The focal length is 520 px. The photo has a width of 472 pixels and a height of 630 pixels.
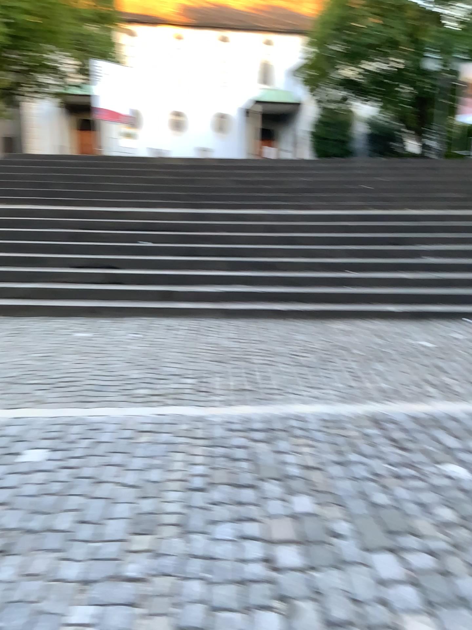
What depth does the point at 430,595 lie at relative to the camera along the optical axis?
178 cm

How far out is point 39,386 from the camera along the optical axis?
393 cm

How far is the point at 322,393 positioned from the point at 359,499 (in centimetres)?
148

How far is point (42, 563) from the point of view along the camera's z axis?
1928 mm

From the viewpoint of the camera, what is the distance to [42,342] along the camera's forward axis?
4957mm

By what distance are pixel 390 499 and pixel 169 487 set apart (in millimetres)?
1033

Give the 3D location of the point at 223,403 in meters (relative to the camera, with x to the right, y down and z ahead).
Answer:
(-0.08, 0.67, 3.65)

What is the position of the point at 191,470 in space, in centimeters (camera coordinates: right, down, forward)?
(-22, 83, 268)

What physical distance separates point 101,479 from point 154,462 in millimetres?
309

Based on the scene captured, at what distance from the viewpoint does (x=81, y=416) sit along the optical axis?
11.1ft

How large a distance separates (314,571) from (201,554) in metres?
0.43

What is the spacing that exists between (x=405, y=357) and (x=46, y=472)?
3.22 m

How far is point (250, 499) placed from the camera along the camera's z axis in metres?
2.38

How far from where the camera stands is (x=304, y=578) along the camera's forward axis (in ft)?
6.13

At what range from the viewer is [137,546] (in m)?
2.04

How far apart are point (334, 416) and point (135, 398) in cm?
139

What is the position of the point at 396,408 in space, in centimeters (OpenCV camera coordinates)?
(110, 69, 357)

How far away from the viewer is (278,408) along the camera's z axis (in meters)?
3.56
